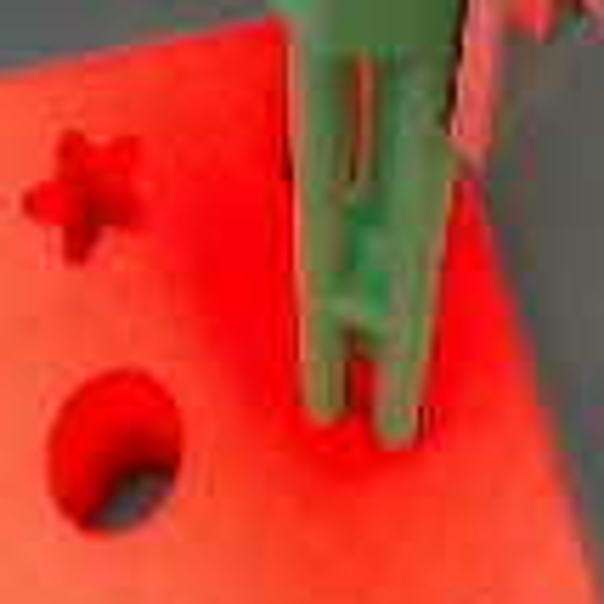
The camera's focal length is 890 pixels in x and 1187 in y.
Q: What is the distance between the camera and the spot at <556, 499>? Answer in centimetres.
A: Approximately 23.2 cm.
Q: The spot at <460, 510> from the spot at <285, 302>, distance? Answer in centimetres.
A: Approximately 6.6 cm.
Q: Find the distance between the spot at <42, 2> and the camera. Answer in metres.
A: Approximately 0.375 m.
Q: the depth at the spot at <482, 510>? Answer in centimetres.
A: Approximately 23.1 cm.
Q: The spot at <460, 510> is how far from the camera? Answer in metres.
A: Approximately 0.232 m.
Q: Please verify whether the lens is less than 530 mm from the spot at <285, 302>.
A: Yes.
